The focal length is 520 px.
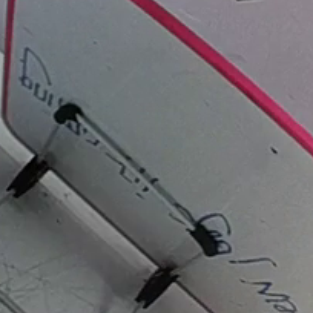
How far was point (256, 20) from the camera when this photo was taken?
582mm

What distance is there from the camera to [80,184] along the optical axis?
17.86 inches

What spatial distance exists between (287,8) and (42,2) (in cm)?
34.9

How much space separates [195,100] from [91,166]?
0.150 metres

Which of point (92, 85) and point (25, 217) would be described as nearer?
point (92, 85)

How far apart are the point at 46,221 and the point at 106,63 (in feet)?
0.691

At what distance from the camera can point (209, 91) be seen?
28.4 centimetres

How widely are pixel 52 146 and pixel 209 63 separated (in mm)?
205

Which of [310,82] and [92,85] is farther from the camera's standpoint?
[310,82]

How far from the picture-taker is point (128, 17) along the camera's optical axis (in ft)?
0.911

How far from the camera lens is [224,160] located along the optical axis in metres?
0.315

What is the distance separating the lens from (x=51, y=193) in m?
0.509

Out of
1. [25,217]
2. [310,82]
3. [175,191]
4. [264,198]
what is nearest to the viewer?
[264,198]

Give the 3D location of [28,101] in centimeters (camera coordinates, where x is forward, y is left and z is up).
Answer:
(40.5, 10.1, 4.3)

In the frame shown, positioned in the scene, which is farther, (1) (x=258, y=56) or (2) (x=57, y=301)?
(1) (x=258, y=56)

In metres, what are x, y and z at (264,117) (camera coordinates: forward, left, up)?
(0.273, -0.057, 0.020)

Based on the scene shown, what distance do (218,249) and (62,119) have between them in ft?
0.504

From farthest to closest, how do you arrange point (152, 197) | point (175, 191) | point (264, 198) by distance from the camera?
point (152, 197)
point (175, 191)
point (264, 198)

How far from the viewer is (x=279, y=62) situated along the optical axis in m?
0.586

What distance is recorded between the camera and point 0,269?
1.300 ft

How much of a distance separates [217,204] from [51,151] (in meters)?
0.164

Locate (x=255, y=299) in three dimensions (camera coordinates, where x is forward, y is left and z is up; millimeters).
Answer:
(408, -82, -115)

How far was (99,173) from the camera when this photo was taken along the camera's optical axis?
0.419 metres
